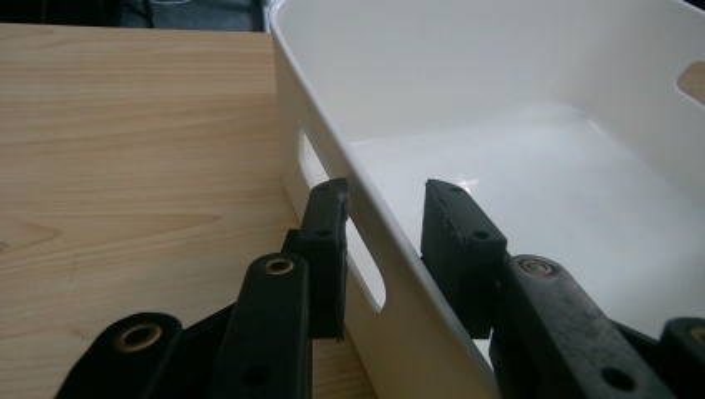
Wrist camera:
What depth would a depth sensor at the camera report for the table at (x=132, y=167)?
20.2 cm.
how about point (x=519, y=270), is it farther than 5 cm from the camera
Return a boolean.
True
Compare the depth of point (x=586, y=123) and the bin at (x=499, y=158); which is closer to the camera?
The bin at (x=499, y=158).
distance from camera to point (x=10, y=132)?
20.5 cm.
